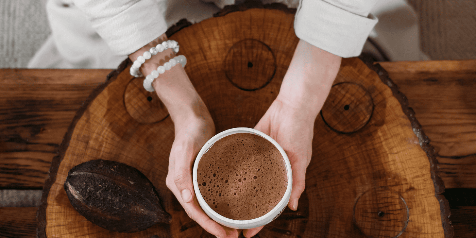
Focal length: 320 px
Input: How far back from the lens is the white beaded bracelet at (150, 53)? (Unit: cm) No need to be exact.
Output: 42
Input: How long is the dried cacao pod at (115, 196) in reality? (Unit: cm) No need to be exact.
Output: 14
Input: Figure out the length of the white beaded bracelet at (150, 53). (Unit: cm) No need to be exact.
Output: 7
